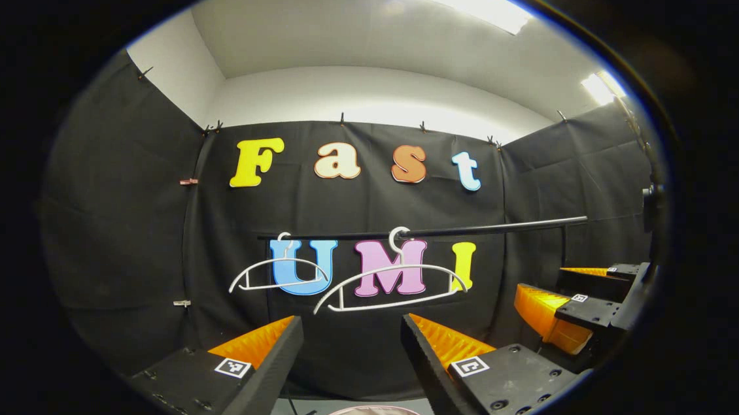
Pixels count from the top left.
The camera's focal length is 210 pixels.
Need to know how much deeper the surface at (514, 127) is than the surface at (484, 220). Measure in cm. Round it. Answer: 56 centimeters.
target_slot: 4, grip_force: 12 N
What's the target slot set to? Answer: The target slot is 4.
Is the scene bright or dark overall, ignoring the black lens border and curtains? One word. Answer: Bright
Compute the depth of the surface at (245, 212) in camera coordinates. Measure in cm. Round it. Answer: 90 centimeters.
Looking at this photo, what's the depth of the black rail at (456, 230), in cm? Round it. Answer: 40 centimeters.
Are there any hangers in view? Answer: Yes, two white ones.
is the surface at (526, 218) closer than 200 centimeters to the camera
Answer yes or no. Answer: Yes.
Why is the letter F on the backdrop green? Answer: It isn't green, the F is yellow.
